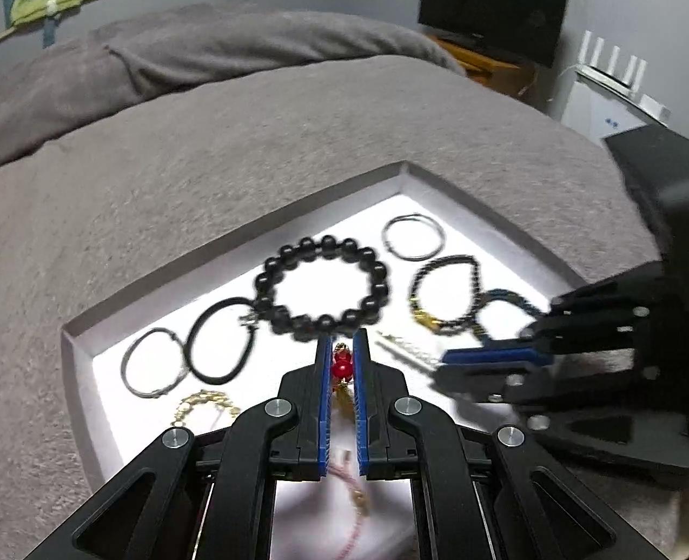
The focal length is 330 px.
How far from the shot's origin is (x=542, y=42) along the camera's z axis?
86.1 cm

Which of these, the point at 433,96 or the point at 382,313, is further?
the point at 433,96

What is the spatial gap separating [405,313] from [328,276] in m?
0.058

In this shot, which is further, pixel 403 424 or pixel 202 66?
pixel 202 66

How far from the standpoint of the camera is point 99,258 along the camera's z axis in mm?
230

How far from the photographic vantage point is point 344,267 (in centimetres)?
23.3

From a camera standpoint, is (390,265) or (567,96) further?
(567,96)

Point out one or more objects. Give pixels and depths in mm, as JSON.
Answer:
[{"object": "dark screen", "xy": [496, 1], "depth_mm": 891}, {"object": "clip", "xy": [409, 350], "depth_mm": 193}]

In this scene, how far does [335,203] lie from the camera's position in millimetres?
249

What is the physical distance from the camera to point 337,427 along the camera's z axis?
0.528ft

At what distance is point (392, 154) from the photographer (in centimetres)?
34.1

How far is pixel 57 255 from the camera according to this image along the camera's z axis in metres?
0.228

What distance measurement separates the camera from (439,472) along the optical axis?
0.059m

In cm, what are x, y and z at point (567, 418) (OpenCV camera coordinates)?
(8.3, 5.3, 9.7)

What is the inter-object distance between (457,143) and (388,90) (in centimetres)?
20.6

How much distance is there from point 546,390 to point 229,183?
0.981ft

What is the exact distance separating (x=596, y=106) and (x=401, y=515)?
4.192ft

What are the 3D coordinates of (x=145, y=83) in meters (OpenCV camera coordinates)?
(-0.360, -0.347, 0.442)
